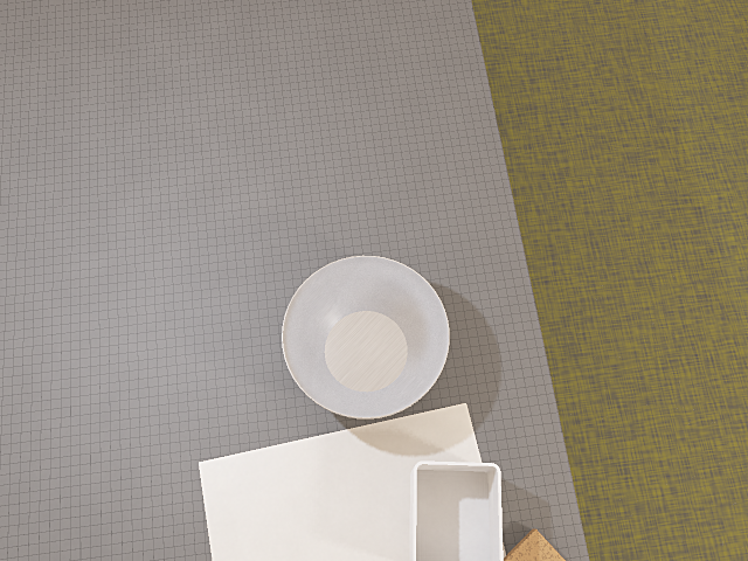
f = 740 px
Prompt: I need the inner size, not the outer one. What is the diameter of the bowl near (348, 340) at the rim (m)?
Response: Approx. 0.213 m.

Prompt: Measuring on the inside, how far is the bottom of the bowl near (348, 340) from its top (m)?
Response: Approx. 0.090 m.

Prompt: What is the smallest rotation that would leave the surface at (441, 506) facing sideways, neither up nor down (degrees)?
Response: Approx. 90 deg.

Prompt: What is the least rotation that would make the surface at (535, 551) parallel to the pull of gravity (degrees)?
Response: Approx. 90 deg.

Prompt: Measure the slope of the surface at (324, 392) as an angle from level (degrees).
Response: Approx. 54 deg.

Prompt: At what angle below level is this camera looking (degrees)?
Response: Approx. 71 deg.

